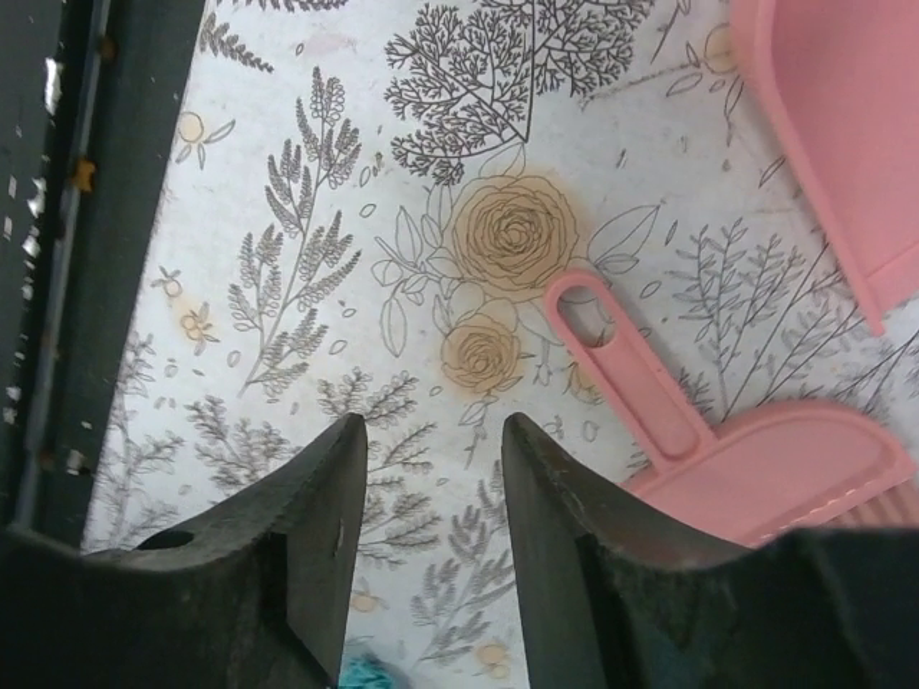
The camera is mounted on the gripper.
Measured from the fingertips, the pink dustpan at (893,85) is 6.4 inches away.
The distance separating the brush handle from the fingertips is 3.4 inches.
